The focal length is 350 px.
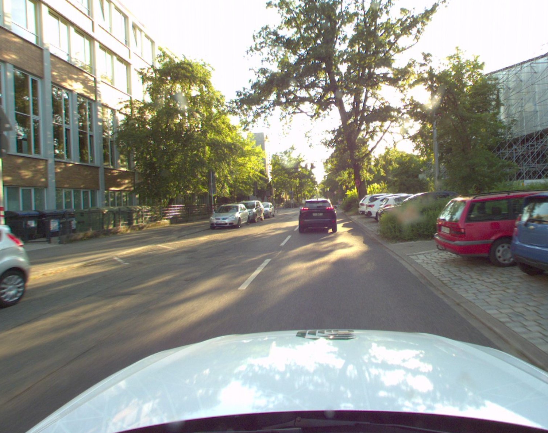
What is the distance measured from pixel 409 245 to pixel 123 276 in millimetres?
7695

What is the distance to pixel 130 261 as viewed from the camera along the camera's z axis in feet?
35.4

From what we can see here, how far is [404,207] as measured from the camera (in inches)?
517

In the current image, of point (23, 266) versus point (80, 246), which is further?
point (80, 246)

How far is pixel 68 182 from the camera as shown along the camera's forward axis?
911 inches

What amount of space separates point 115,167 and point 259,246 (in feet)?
67.3

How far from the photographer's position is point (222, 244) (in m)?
13.6

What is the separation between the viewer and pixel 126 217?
71.7ft

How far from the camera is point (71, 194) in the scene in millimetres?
23680

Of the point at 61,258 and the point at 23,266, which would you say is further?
the point at 61,258

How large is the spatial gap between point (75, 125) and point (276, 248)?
18.9m

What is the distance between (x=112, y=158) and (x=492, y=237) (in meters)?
27.3

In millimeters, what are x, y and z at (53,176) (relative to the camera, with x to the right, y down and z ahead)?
(-12287, -2293, 21832)

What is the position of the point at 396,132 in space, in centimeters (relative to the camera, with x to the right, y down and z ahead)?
(1134, -756, 3090)

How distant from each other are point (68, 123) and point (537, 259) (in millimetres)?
25652

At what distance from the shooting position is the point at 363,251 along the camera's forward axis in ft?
33.0

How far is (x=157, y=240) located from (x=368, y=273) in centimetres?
1142

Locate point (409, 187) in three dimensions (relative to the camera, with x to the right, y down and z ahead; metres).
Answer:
(11.62, -2.36, 28.64)

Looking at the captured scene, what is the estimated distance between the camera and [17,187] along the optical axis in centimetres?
1982

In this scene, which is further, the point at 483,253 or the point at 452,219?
the point at 452,219

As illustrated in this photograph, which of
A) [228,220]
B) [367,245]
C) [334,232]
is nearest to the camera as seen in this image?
[367,245]

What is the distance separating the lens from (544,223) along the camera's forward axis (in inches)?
192

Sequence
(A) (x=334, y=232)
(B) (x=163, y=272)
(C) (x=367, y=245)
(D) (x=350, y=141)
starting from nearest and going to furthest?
1. (B) (x=163, y=272)
2. (C) (x=367, y=245)
3. (A) (x=334, y=232)
4. (D) (x=350, y=141)
